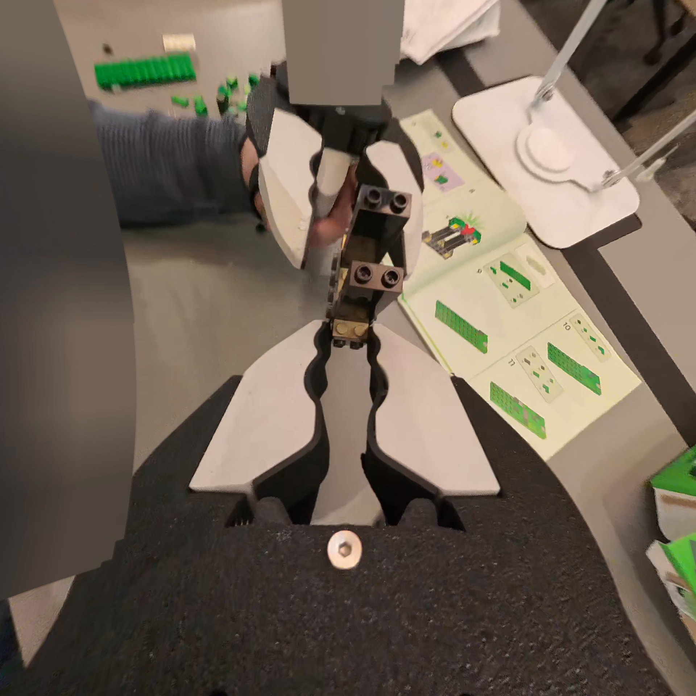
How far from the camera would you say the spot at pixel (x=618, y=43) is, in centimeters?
155.0
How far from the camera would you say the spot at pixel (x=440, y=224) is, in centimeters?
30.3
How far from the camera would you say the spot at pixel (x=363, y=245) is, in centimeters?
10.5
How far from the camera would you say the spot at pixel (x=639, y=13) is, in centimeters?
163.9
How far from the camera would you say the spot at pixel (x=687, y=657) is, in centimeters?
24.7
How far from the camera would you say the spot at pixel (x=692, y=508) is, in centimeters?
24.2
